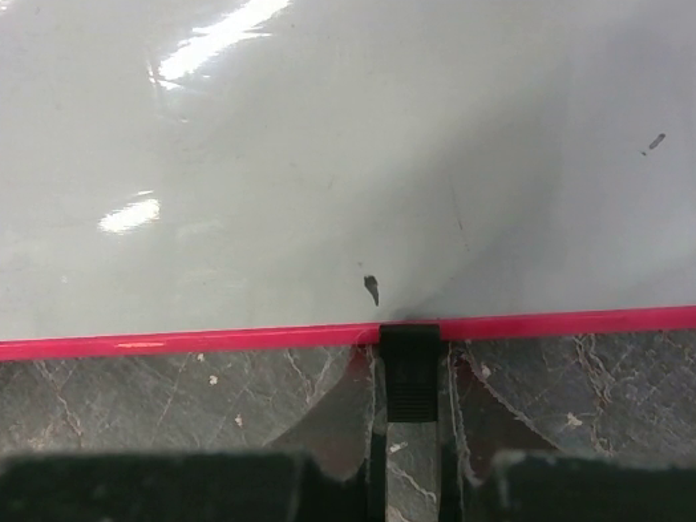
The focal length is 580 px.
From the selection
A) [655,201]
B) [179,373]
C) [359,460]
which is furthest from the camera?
[179,373]

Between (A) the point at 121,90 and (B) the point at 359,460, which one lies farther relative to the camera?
(A) the point at 121,90

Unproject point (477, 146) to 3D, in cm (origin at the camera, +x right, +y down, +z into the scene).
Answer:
(3.2, -2.8, 13.8)

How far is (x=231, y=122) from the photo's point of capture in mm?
150

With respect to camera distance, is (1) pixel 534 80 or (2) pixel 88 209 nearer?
(1) pixel 534 80

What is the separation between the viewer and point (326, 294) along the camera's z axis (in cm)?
15.1

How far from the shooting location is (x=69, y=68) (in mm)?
157

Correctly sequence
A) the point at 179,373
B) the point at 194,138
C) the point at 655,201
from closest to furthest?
the point at 655,201 → the point at 194,138 → the point at 179,373

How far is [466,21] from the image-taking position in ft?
0.444

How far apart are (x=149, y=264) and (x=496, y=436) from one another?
11.0 centimetres

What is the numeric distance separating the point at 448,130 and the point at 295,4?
4.8 cm

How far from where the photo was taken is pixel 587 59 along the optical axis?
0.131 metres

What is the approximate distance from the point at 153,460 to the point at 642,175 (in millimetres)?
130

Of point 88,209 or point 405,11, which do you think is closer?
point 405,11

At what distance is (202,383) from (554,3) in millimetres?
137

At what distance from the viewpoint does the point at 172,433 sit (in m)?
0.173

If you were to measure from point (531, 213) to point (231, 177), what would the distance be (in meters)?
0.076

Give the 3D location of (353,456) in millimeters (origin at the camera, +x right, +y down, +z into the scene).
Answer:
(1, 25, 73)

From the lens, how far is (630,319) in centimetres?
13.6

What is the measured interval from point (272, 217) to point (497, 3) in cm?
7.5

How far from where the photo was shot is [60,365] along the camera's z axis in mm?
183

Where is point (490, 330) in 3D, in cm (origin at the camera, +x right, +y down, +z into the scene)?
(3.6, 1.7, 14.1)

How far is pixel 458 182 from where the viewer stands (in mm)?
140
